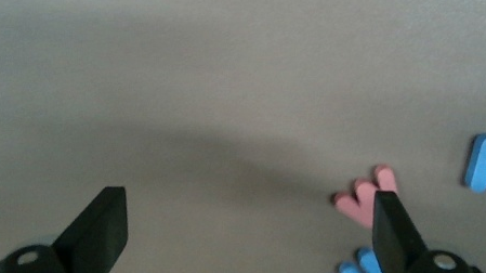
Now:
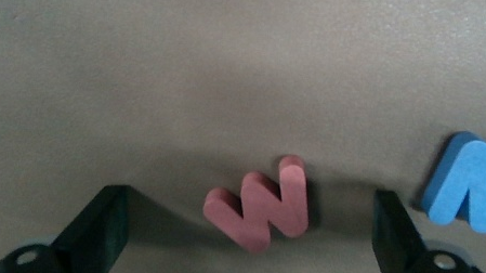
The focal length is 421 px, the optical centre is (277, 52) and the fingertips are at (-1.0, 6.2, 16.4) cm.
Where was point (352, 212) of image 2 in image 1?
[425, 193]
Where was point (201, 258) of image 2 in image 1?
[336, 237]
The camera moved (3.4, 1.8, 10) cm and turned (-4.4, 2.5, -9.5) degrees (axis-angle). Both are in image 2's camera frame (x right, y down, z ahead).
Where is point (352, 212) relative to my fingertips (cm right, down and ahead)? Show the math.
Match in image 1: (425, 193)
Lens distortion: small, but there's too little parallax to triangulate reliably
Depth ≈ 14.6 cm
Right of the camera = (x - centre x) * depth / focal length = (352 - 277) * 14.6 / 421 = 2.6 cm
Down from the camera = (y - centre y) * depth / focal length = (212 - 52) * 14.6 / 421 = 5.5 cm
From the fingertips = (right, down, depth) - fingertips = (2.6, 5.5, 14.6) - (-1.0, 6.2, 16.4) = (3.6, -0.7, -1.8) cm
Between the fingers? maybe
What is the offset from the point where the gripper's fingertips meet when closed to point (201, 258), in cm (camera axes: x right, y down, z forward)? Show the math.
Match in image 1: (336, 237)
Lens distortion: small
Without the rotation = (336, 237) rotated by (4.4, -2.5, 9.5) degrees = (288, 205)
Parallax in x = 288 - 201 = 87 px
Pixels from centre = 288 - 277 = 11 px
Depth = (focal length * move right - pixels from centre * move ahead) / parallax = (421 * 3.4 - 11 * 10) / 87 = (1431.4 - 110) / 87 = 1321.4 / 87 = 15.2 cm
Right of the camera = (x - centre x) * depth / focal length = (201 - 277) * 15.2 / 421 = -2.7 cm
Down from the camera = (y - centre y) * depth / focal length = (258 - 52) * 15.2 / 421 = 7.4 cm
From the fingertips = (right, down, depth) - fingertips = (-2.7, 7.4, 15.2) - (-1.0, 6.2, 16.4) = (-1.7, 1.2, -1.2) cm
Between the fingers? maybe
